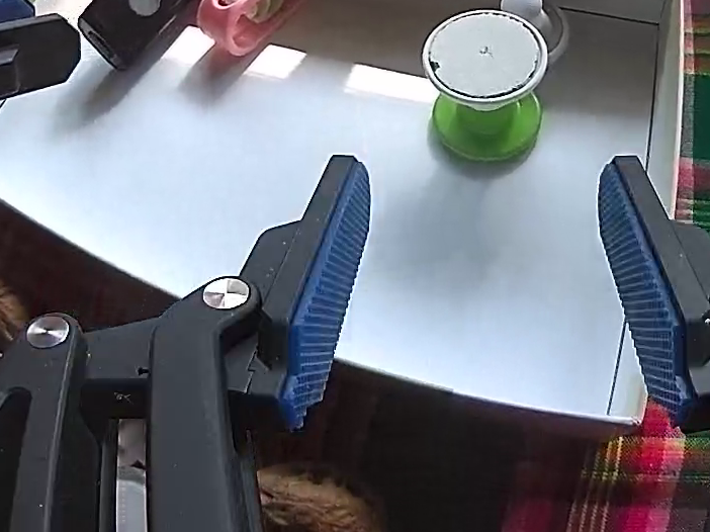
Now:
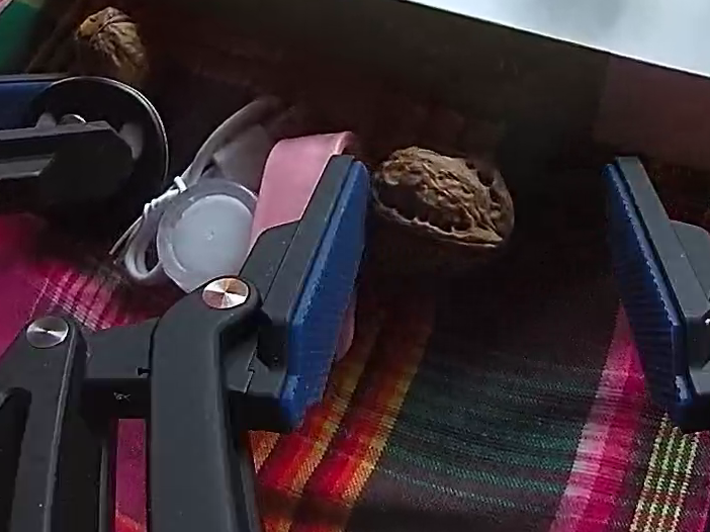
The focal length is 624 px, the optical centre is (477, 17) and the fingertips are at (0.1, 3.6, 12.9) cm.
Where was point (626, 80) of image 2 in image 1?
[487, 409]
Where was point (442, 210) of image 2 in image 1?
[308, 531]
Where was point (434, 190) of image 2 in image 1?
[298, 514]
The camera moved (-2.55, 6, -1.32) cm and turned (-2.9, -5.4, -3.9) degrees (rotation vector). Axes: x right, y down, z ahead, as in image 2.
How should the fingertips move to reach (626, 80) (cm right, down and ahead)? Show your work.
Same point in image 1: (487, 409)
Lens distortion: too large to triangulate
Estimated depth ~ 12.7 cm
Right of the camera = (x - centre x) * depth / focal length = (626 - 477) * 12.7 / 624 = 3.0 cm
Down from the camera = (y - centre y) * depth / focal length = (80 - 17) * 12.7 / 624 = 1.3 cm
From the fingertips = (right, down, depth) - fingertips = (3.0, 1.3, 12.7) - (0.1, 3.6, 12.9) = (2.9, -2.3, -0.2) cm
Is that point where the fingertips would close? no
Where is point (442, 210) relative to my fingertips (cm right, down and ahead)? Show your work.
Same point in image 1: (308, 531)
Lens distortion: too large to triangulate
Estimated depth ~ 11.2 cm
Right of the camera ~ -0.7 cm
Down from the camera ~ 3.6 cm
From the fingertips = (right, down, depth) - fingertips = (-0.7, 3.6, 11.2) - (0.1, 3.6, 12.9) = (-0.8, 0.0, -1.7) cm
Is that point where the fingertips would close? yes
